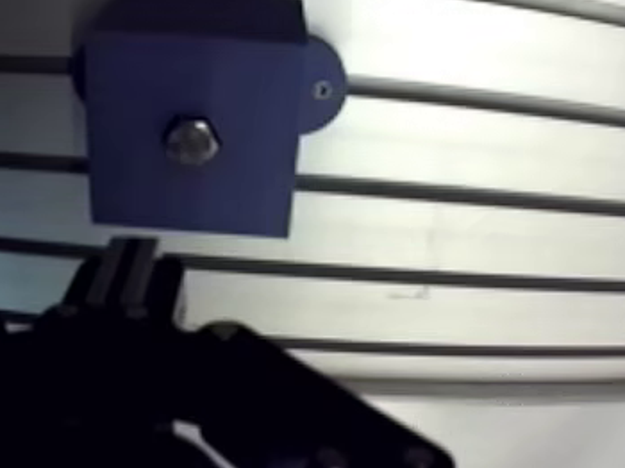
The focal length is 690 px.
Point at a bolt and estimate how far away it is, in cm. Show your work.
Pixel: (193, 145)
Edge pixels: (165, 142), (218, 142)
Size in the image = 218 - 165 = 53 px
Actual size ≈ 1.8 cm
Depth = focal length · actual size / size in the image = 690 · 1.8 / 53 = 23.4 cm
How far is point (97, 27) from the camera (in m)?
0.221
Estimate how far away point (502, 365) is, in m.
0.378
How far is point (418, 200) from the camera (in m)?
0.325
